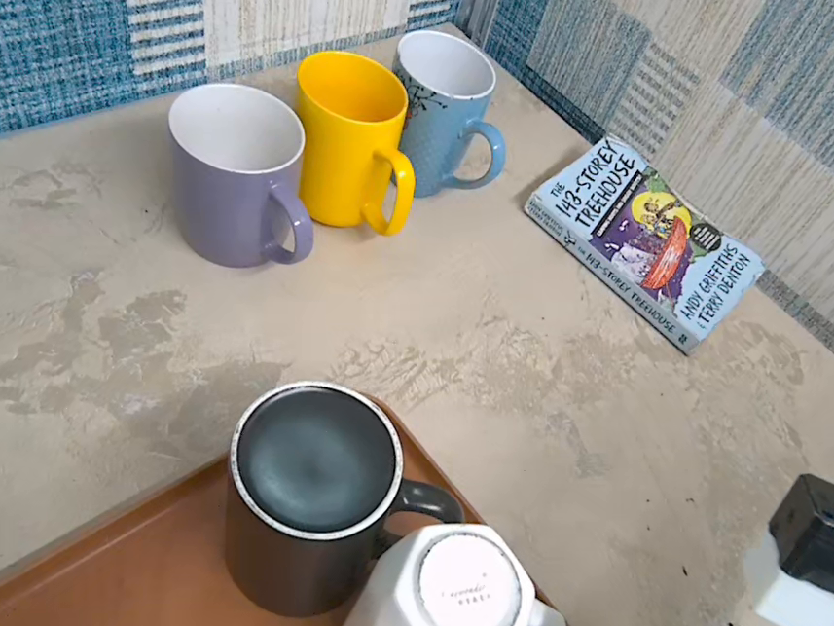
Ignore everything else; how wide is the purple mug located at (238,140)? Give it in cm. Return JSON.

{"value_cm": 8.1}

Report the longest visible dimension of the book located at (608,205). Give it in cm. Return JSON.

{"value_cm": 19.5}

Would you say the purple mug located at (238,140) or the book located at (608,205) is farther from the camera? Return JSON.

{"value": "book"}

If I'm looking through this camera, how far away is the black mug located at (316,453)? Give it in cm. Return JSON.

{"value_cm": 30.7}

